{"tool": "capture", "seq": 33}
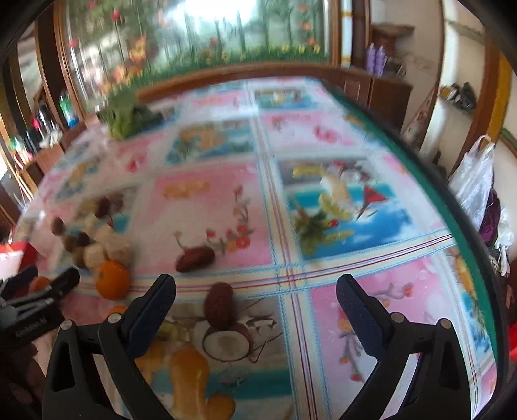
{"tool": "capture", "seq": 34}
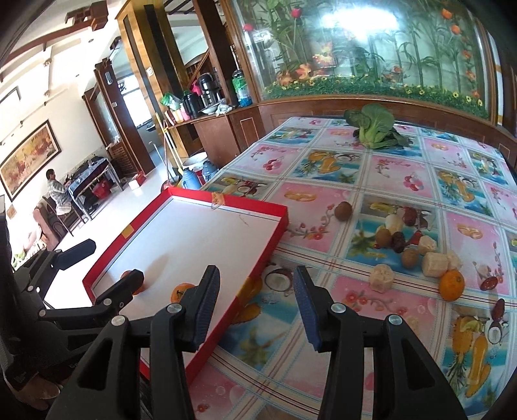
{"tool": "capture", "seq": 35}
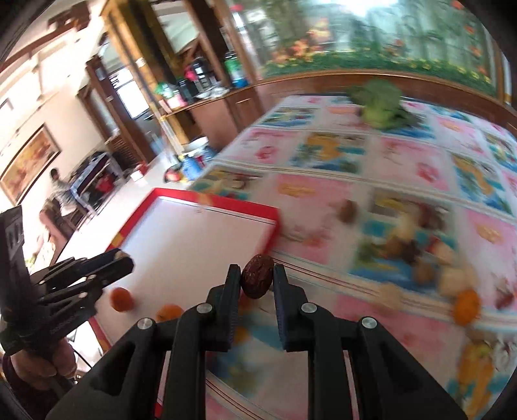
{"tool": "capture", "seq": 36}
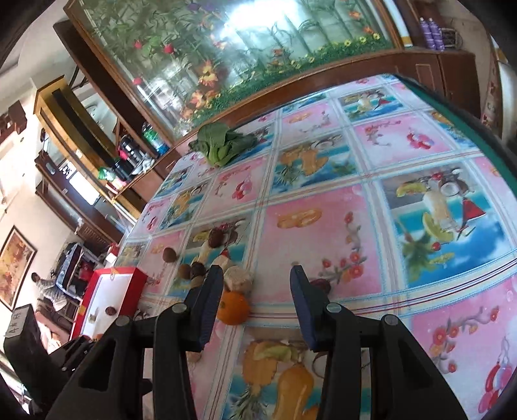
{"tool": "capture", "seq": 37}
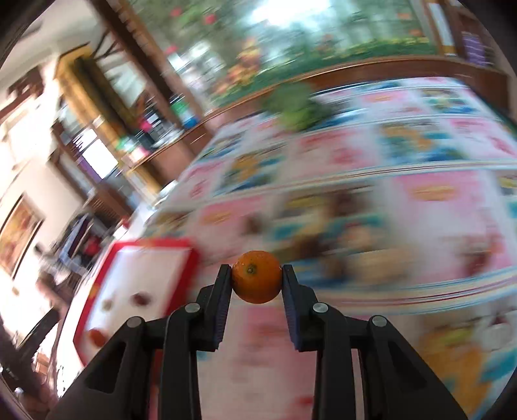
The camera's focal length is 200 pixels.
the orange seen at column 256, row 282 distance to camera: 0.10 m.
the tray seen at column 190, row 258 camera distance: 0.23 m.
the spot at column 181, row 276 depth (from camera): 0.21 m.
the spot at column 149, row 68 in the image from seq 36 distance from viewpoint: 0.98 m.
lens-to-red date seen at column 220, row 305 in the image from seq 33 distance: 0.11 m.
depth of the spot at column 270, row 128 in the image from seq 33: 0.27 m.
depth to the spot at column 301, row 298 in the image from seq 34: 0.09 m.
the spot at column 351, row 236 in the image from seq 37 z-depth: 0.17 m.
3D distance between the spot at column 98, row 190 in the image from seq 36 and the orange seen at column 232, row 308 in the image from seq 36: 2.49 m.
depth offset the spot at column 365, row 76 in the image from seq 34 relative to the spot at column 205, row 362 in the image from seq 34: 0.71 m.
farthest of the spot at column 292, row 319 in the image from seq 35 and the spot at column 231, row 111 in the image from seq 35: The spot at column 231, row 111 in the image from seq 35.
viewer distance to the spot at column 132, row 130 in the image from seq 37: 1.68 m.
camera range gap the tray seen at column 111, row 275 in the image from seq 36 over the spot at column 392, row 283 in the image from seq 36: 0.25 m.
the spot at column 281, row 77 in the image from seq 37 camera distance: 0.99 m.
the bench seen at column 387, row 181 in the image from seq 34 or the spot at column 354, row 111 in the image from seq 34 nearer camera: The bench seen at column 387, row 181 in the image from seq 34.
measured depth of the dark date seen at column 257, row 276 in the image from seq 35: 0.11 m.
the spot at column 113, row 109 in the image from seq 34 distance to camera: 2.34 m.
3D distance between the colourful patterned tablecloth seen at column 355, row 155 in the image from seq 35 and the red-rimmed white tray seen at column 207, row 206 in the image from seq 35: 0.25 m.
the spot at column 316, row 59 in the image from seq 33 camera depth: 0.92 m.
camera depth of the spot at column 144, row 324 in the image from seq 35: 0.06 m.
